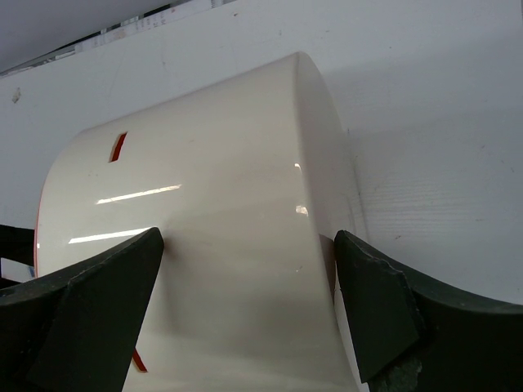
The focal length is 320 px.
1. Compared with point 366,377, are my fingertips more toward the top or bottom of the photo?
top
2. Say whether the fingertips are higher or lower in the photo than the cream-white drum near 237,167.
lower
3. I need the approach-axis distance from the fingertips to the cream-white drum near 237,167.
0.018 m
